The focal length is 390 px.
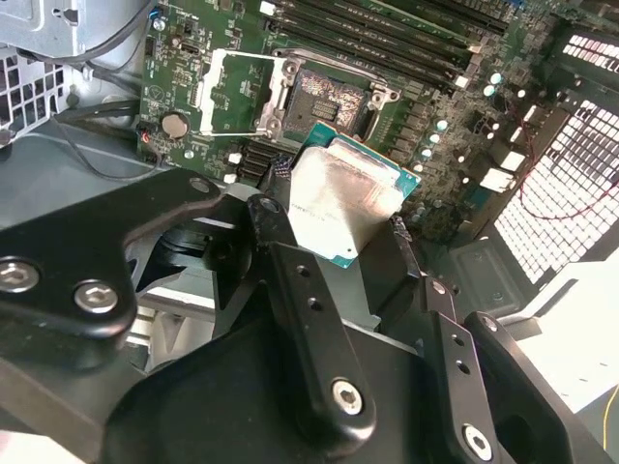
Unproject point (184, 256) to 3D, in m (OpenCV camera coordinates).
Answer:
(-0.034, 0.007, 0.106)

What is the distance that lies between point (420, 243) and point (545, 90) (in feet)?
0.535

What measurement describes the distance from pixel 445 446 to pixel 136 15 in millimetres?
279

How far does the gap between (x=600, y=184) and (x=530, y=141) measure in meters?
0.078

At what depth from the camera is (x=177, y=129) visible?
315 millimetres

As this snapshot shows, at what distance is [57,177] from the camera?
28.5 cm

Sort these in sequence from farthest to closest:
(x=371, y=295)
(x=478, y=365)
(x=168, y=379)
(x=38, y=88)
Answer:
(x=38, y=88)
(x=371, y=295)
(x=478, y=365)
(x=168, y=379)

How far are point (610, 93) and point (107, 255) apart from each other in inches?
11.82

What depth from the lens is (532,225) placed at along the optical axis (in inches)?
11.04

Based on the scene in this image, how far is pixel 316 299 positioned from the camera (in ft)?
0.261

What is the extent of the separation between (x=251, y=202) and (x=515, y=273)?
244mm

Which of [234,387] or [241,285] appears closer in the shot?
[234,387]

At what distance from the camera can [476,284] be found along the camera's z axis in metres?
0.292

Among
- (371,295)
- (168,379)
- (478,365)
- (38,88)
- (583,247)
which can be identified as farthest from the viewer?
(38,88)

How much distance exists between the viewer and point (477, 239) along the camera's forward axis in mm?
334

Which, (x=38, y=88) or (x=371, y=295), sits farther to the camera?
(x=38, y=88)

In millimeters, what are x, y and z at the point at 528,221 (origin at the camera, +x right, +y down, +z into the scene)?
(165, -6, 284)

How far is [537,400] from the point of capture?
0.087m

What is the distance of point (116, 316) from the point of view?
6.1cm

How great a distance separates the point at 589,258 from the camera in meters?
0.225

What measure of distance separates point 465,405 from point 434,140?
0.893 feet

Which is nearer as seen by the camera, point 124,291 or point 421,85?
point 124,291

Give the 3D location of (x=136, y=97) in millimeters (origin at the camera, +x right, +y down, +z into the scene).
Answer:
(-144, -113, 322)
